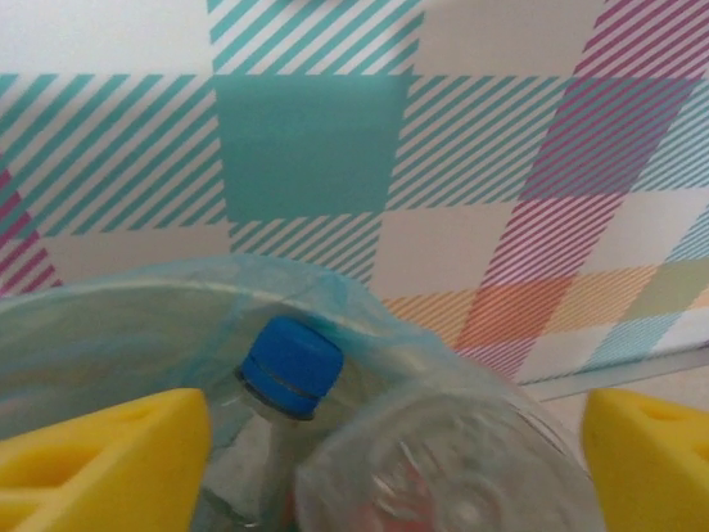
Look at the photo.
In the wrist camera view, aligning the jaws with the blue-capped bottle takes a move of 1.9in to the left and 3.3in down.
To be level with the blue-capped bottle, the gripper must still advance 1.8in.
